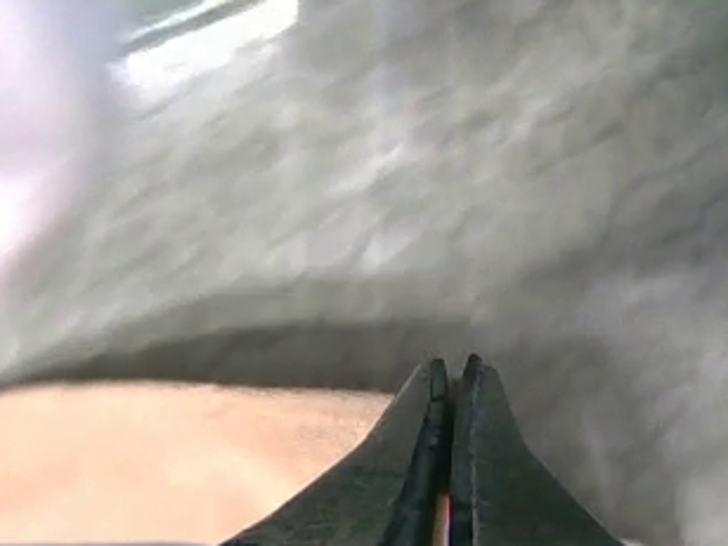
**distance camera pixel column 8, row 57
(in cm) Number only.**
17.8

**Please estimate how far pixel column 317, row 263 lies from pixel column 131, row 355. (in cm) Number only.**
4.6

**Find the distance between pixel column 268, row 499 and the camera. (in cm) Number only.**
19.9

